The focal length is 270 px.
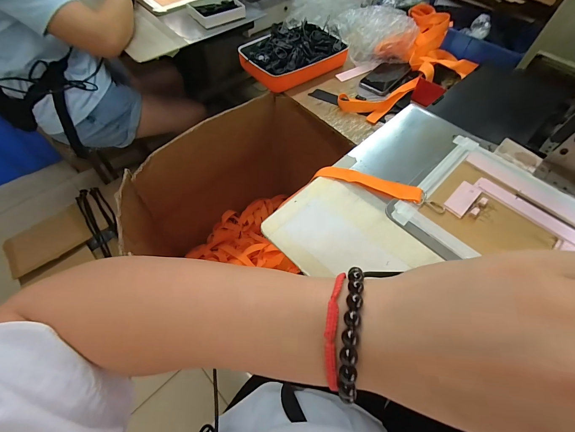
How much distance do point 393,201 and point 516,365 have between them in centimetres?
34.2

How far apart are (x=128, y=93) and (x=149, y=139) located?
2.015ft

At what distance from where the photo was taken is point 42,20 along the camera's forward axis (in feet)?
2.09

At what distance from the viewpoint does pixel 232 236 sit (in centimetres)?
99.2

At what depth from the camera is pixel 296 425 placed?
37.2 cm

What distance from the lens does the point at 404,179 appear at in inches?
17.47

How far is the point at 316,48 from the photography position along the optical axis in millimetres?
712

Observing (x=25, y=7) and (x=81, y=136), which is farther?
(x=81, y=136)

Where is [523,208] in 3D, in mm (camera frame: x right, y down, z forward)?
(353, -12, 410)

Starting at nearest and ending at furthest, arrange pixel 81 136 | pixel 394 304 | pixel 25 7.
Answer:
pixel 394 304
pixel 25 7
pixel 81 136

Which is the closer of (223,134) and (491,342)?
(491,342)

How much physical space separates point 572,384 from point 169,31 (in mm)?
957

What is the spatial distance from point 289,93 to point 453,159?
1.452 feet

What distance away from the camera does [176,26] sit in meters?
0.96

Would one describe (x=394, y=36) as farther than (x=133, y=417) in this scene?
Yes

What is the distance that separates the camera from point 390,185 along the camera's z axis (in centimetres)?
43.2

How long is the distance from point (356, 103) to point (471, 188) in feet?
1.15

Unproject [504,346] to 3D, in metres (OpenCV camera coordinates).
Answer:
(0.076, 0.046, 0.096)

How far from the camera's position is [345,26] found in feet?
2.48

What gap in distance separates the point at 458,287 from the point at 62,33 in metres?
0.92

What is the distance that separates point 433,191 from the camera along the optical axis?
42.3 centimetres

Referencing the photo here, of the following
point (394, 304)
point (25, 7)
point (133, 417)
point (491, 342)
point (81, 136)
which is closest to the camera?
point (491, 342)

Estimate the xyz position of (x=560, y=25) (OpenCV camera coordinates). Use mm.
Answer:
(525, -366, 529)
